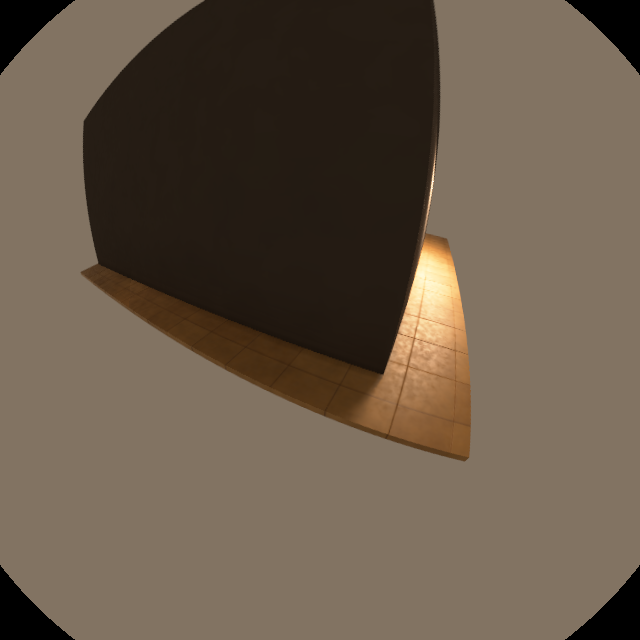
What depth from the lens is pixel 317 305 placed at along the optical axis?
146.1 centimetres

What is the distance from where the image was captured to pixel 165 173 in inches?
58.15

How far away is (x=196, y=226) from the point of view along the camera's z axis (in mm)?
1596

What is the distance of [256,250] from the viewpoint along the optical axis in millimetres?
1461

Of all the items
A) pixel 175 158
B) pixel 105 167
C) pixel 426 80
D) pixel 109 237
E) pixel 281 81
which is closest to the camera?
pixel 426 80

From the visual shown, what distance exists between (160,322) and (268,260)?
4.002 feet

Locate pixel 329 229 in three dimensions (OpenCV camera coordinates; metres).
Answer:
(0.049, -0.466, 1.192)

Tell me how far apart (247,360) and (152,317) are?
3.835ft

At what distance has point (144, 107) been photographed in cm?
120.3

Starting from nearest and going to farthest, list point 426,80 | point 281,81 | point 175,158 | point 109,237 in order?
1. point 426,80
2. point 281,81
3. point 175,158
4. point 109,237

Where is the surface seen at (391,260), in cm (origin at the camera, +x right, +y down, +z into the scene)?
(35.0, -29.1, 113.1)

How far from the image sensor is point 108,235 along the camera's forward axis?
2504mm

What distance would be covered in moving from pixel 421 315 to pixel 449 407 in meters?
1.077

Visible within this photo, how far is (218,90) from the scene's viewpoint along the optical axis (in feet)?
3.161

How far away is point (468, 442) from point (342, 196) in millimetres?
1457

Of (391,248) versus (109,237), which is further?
(109,237)

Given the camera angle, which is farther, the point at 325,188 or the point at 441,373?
the point at 441,373

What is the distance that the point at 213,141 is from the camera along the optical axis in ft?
3.868

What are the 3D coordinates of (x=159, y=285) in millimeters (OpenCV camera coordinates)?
(-1778, -382, 2269)

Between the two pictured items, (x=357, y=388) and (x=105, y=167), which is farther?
(x=105, y=167)

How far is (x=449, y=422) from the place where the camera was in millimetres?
1169

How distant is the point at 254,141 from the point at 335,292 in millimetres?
1015

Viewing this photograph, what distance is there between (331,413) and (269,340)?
29.43 inches
